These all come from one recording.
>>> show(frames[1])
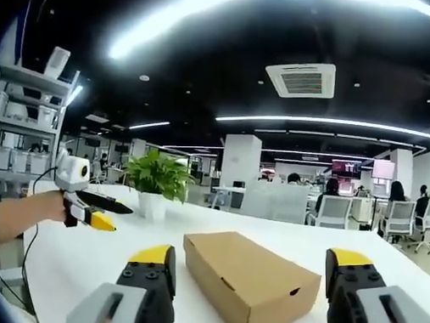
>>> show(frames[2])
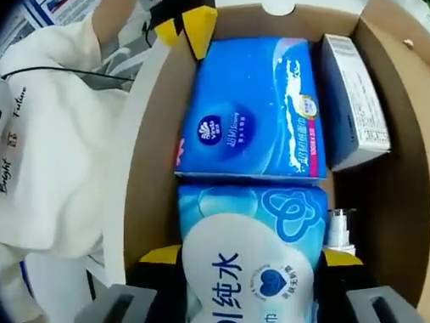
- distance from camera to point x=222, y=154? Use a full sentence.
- The distance between the camera and point x=222, y=154 comes out to 0.10m.
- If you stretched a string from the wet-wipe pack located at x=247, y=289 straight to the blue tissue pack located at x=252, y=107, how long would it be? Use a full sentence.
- The wet-wipe pack located at x=247, y=289 and the blue tissue pack located at x=252, y=107 are 0.11m apart.
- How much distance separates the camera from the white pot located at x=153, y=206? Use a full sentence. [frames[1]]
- The white pot located at x=153, y=206 appears at a camera distance of 0.80m.
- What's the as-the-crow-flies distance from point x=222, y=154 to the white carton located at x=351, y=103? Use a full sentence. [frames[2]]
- The distance from point x=222, y=154 to the white carton located at x=351, y=103 is 0.09m.
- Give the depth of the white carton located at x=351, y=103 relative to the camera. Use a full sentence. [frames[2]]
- The z-distance from the camera to the white carton located at x=351, y=103 is 0.09m.
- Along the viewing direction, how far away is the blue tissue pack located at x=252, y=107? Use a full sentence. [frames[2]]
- Relative to the camera, the blue tissue pack located at x=252, y=107 sits at a depth of 0.11m.
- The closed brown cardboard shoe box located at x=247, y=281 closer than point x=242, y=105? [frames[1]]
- Yes
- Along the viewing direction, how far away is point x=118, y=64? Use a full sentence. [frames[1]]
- The distance between the camera and point x=118, y=64 comes out to 2.51m.
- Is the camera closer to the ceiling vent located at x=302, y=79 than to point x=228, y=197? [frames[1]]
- Yes
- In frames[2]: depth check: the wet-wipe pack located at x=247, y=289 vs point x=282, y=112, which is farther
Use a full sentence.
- In terms of distance to the camera, between the wet-wipe pack located at x=247, y=289 and point x=282, y=112 the larger belongs to point x=282, y=112.
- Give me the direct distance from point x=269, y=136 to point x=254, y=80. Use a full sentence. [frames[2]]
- As the crow flies, point x=269, y=136 to point x=254, y=80 is 0.05m.
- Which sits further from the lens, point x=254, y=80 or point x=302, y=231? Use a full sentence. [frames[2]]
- Looking at point x=302, y=231 and point x=254, y=80, the one further back is point x=254, y=80.
